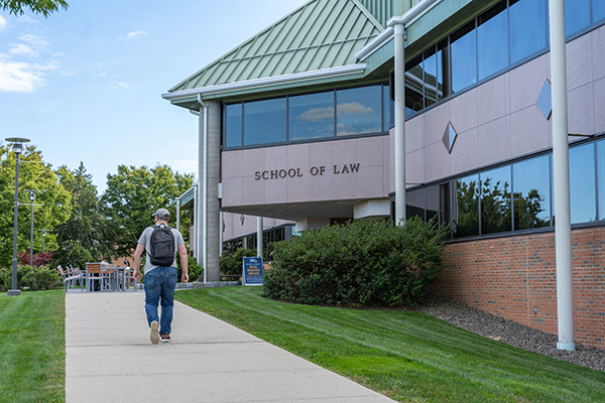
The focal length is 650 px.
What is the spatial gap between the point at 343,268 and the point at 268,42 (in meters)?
12.0

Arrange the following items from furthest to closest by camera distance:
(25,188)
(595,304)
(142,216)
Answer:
(142,216), (25,188), (595,304)

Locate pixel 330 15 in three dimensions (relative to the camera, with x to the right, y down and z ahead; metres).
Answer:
(1.05, -7.03, 24.55)

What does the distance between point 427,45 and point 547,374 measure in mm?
12086

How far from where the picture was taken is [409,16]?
18406mm

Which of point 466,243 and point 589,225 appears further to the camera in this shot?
point 466,243

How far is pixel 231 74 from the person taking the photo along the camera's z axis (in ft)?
81.6

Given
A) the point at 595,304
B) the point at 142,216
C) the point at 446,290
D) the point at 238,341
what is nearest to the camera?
the point at 238,341

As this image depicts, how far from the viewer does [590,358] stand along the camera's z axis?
11289 mm

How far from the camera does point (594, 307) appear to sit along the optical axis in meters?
12.1

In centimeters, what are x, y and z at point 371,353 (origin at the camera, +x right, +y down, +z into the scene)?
(84, 184, 787)

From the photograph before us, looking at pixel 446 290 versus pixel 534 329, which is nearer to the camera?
pixel 534 329

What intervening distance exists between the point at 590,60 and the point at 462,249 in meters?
5.67

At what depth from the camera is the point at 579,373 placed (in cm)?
962

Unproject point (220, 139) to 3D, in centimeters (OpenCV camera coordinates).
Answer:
(-315, -238, 2494)

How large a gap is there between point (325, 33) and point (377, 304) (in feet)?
39.0

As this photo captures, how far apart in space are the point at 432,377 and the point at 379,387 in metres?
0.83

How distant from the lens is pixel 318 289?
1634 cm

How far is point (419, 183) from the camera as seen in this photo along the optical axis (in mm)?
18516

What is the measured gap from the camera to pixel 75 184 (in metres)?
58.1

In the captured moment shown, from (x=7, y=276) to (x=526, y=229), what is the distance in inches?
1033

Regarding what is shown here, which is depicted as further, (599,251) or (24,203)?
(24,203)

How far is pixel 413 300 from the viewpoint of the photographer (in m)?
16.2
